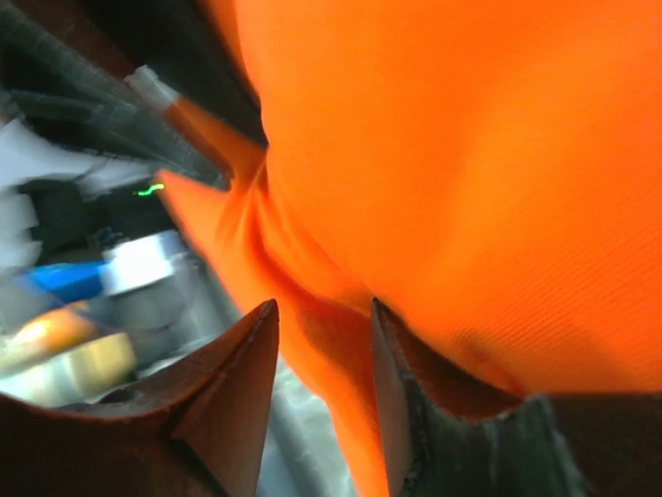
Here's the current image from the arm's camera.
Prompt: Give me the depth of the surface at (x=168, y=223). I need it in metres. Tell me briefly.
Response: I'd say 0.512 metres.

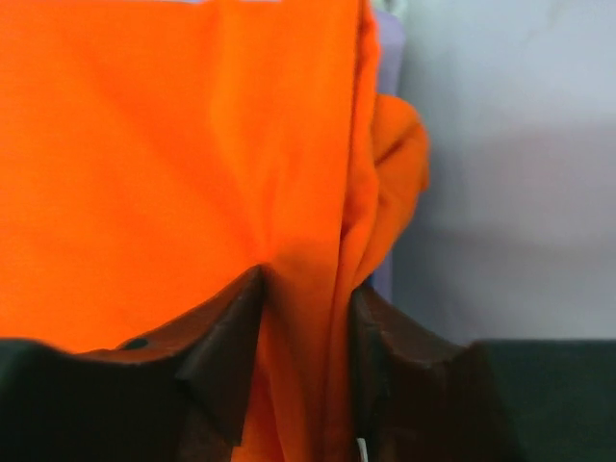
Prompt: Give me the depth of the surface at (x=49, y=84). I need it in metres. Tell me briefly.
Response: I'd say 0.162 metres.

